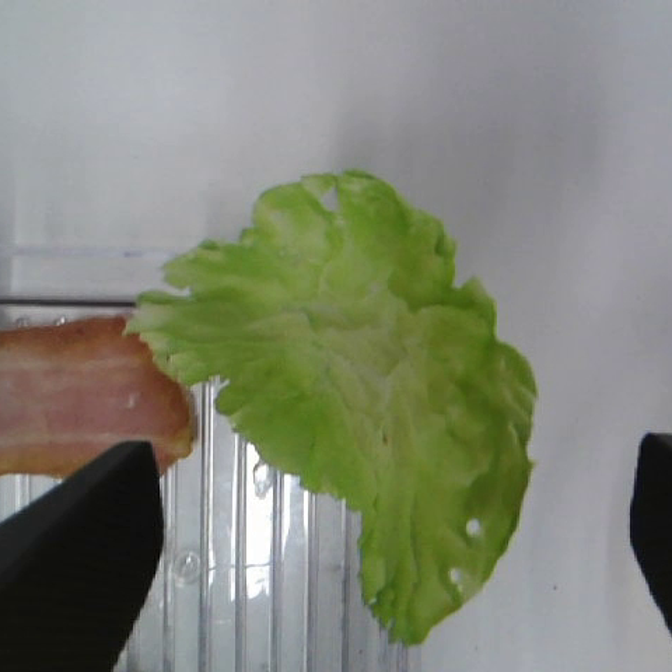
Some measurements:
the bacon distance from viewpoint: 207 mm
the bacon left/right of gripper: Left
